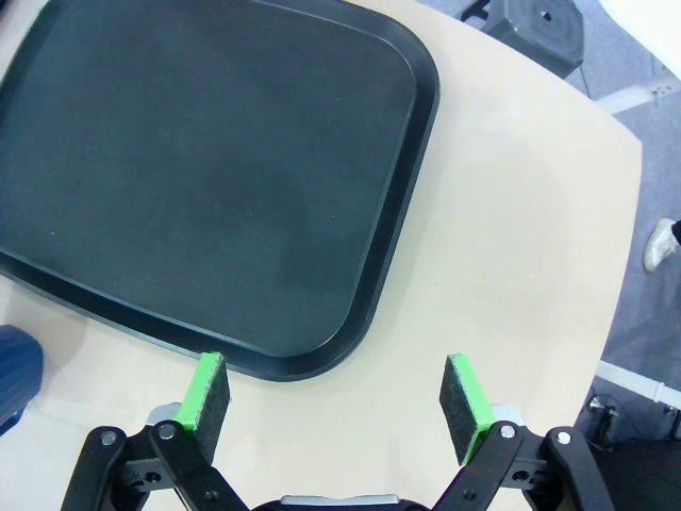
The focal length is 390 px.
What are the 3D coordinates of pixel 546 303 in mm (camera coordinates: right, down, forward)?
(168, 33, 284)

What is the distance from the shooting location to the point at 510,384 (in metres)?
0.283

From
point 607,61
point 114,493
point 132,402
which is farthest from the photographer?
point 607,61

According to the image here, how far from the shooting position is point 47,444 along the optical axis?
0.755 feet

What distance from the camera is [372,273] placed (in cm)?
25.2

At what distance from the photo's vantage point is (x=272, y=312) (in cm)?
25.0

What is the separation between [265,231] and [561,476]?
214 millimetres

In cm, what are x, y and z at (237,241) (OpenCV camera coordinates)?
(-6.8, -1.5, 24.5)

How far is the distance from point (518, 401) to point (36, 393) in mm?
393

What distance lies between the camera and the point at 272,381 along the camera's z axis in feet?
0.840

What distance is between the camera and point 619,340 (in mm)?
1304

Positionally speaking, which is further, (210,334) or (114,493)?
(210,334)

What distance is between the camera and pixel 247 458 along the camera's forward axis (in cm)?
25.6

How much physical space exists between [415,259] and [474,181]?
74mm

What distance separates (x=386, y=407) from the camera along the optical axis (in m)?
0.269

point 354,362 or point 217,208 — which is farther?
point 354,362

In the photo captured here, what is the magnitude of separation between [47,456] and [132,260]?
204 mm

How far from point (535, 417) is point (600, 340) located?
3.77 inches

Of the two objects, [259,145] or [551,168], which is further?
[551,168]

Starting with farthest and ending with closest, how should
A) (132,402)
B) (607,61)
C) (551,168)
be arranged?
(607,61) > (551,168) > (132,402)

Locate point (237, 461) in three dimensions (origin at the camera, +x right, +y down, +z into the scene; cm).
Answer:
(-7.8, 14.8, 25.5)

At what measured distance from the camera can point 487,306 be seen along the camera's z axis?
0.906 ft

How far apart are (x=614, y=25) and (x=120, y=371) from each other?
2180mm
